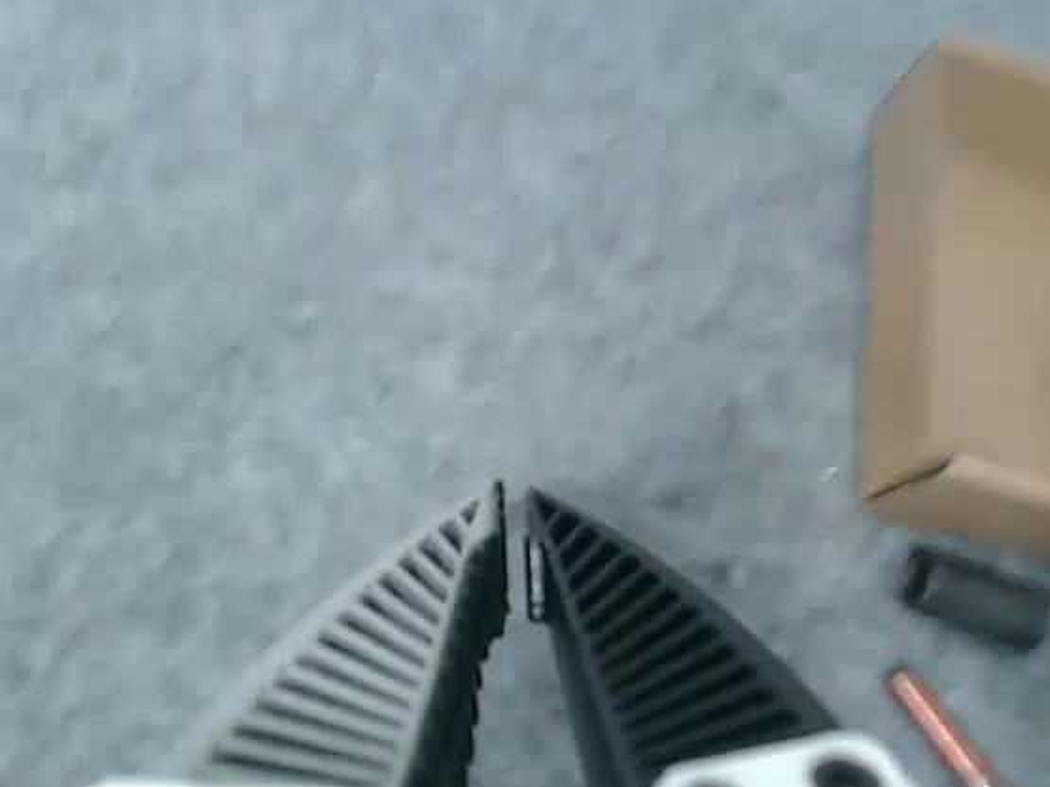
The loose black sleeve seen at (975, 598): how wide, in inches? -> 0.7
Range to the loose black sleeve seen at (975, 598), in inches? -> 8.3
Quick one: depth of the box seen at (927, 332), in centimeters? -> 21.6
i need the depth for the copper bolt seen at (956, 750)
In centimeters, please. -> 20.0
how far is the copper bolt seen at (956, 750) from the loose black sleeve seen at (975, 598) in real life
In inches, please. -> 1.4
